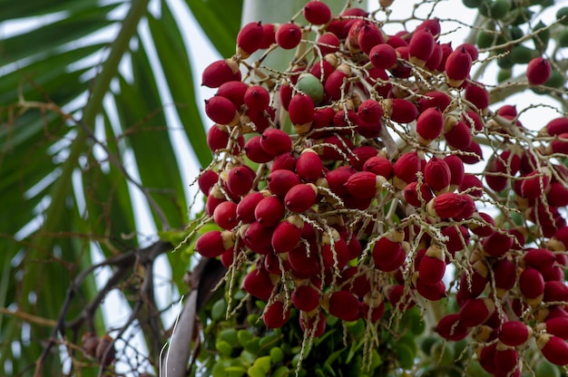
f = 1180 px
The true length of the red areca nut at [451, 206], not its pixel size, is 1.3 inches.
To fit around the red areca nut at [451, 206], the fingers should spread 0.7 inches.
